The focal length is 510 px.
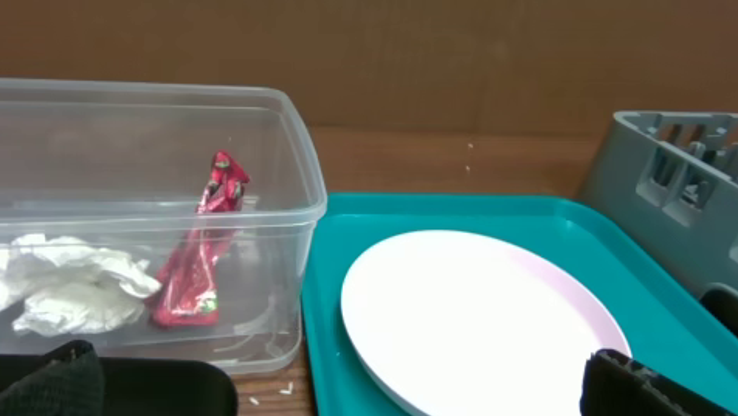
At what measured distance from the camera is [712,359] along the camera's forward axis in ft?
1.205

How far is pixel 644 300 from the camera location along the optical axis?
0.413 metres

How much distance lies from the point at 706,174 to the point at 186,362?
40.4cm

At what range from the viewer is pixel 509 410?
29.4cm

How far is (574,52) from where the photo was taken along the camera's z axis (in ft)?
2.105

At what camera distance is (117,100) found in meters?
0.365

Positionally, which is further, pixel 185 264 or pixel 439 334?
pixel 439 334

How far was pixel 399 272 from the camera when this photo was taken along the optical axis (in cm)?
37.1

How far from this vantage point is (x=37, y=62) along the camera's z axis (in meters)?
0.525

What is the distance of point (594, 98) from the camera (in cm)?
68.5

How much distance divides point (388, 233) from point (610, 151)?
237mm

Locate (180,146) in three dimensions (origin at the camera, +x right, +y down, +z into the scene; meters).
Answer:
(-0.151, -0.049, 0.396)

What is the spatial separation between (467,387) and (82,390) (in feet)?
0.827

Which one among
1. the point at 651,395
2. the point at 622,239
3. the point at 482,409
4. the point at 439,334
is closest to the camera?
the point at 651,395

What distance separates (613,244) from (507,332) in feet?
0.612

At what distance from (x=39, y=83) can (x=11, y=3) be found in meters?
0.222

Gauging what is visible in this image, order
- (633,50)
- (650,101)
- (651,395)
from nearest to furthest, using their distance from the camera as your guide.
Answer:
(651,395), (633,50), (650,101)

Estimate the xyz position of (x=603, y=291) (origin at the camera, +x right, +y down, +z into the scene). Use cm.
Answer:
(18.9, 6.7, 41.6)

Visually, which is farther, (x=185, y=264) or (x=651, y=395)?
(x=185, y=264)

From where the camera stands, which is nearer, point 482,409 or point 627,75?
point 482,409

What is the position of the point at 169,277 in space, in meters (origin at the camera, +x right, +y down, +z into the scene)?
(-0.111, 0.038, 0.276)

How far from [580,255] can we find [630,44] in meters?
0.351

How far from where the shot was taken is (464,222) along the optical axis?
1.549 feet
